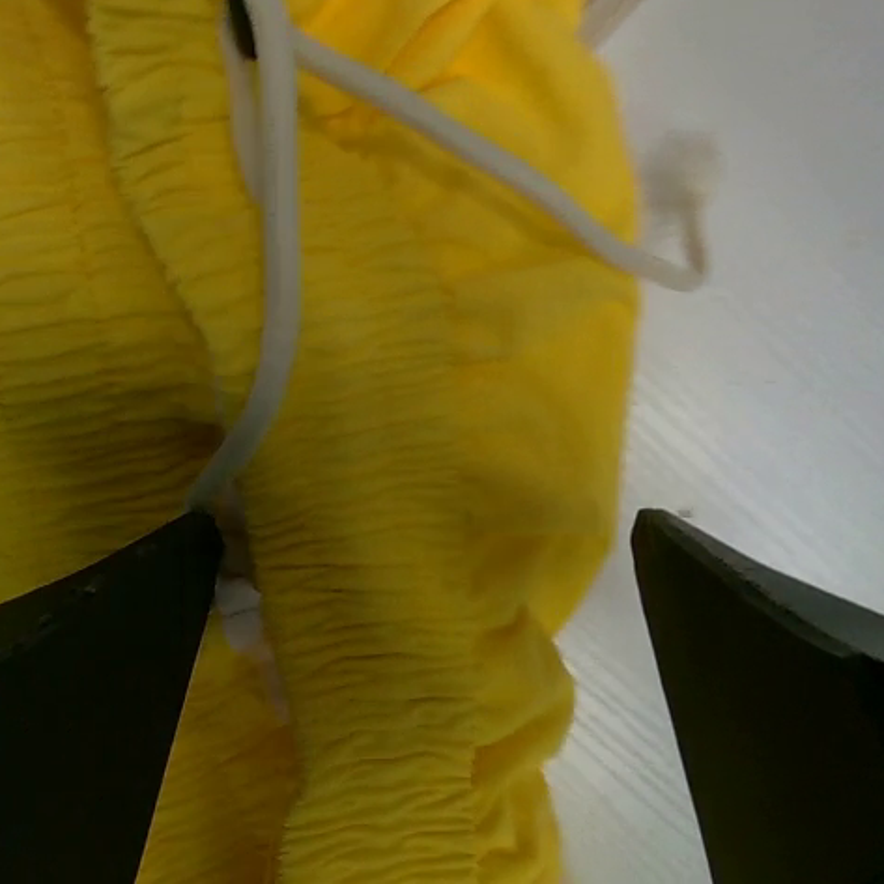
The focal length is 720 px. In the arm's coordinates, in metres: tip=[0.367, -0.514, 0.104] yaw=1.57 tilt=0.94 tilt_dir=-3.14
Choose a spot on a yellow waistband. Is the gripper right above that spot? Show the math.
Yellow waistband: at (387, 548)
Going straight down, the gripper lands at: (419, 525)
Offset right in the image ≈ -0.006 m
Offset up in the image ≈ -0.003 m
Image right, in the arm's axes = (cos(yaw), sin(yaw)) = (cos(1.57), sin(1.57)) = (0.001, 1.000)
Image up, in the arm's axes = (-sin(yaw), cos(yaw)) = (-1.000, 0.001)
Move = offset right × image right + offset up × image up = -0.006 × (0.001, 1.000) + (-0.003) × (-1.000, 0.001) = (0.003, -0.006) m
Target = tip + move = (0.367, -0.514) + (0.003, -0.006) = (0.370, -0.520) m
Distance to move = √(0.003² + (-0.006)²) = 0.007 m
Lined up (within 0.02 m)? 0.007 < 0.02, so yes
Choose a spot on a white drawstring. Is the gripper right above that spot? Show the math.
White drawstring: at (447, 133)
Going straight down, the gripper lands at: (419, 525)
Offset right in the image ≈ 0.006 m
Offset up in the image ≈ 0.072 m
Image right, in the arm's axes = (cos(yaw), sin(yaw)) = (cos(1.57), sin(1.57)) = (0.001, 1.000)
Image up, in the arm's axes = (-sin(yaw), cos(yaw)) = (-1.000, 0.001)
Move = offset right × image right + offset up × image up = 0.006 × (0.001, 1.000) + 0.072 × (-1.000, 0.001) = (-0.072, 0.006) m
Target = tip + move = (0.367, -0.514) + (-0.072, 0.006) = (0.295, -0.508) m
Distance to move = √((-0.072)² + 0.006²) = 0.072 m
Lined up (within 0.02 m)? 0.072 ≥ 0.02, so no
